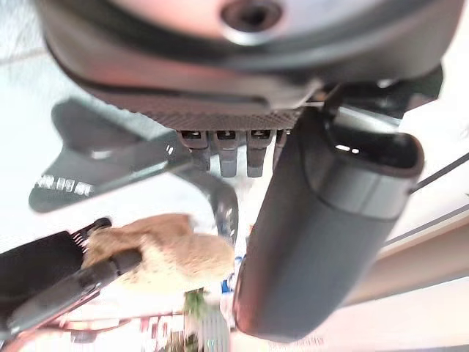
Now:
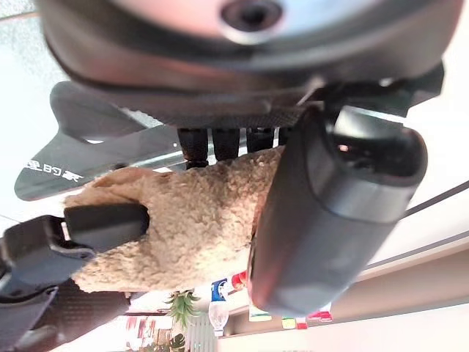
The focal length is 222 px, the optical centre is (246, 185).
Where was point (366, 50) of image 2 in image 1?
on the gripper
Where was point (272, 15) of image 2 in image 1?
on the gripper
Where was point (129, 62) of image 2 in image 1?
on the gripper
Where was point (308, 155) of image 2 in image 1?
on the gripper
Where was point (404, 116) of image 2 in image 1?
on the gripper
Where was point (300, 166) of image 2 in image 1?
on the gripper
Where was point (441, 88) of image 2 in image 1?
on the gripper
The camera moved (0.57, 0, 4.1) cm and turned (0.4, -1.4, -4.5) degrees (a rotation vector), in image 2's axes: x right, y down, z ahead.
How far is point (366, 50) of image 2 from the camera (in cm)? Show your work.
Match in image 1: it moves with the camera, so can't triangulate
Estimated depth ≈ 4.6 cm
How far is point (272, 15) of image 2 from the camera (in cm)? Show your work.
Match in image 1: it moves with the camera, so can't triangulate
Estimated depth ≈ 4.3 cm
